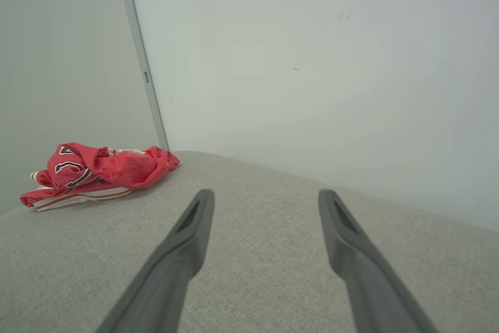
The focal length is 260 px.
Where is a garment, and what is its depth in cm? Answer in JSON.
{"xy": [97, 170], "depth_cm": 37.4}
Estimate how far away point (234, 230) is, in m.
0.31
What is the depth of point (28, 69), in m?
0.67
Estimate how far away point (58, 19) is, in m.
0.69
